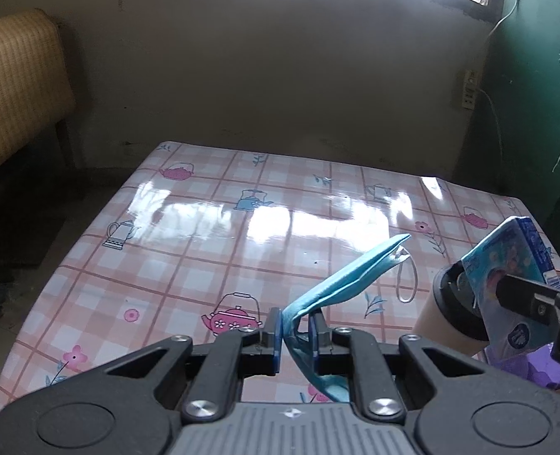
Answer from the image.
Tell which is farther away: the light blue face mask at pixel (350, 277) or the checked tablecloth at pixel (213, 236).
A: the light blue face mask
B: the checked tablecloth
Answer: B: the checked tablecloth
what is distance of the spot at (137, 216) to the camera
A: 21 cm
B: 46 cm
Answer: B: 46 cm
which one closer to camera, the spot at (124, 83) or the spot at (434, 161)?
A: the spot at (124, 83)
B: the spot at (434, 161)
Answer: A: the spot at (124, 83)
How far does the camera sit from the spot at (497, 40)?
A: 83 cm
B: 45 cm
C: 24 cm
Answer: A: 83 cm
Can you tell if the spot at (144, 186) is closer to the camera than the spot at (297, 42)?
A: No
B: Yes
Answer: B: Yes
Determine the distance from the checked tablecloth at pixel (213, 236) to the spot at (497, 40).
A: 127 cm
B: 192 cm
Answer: A: 127 cm
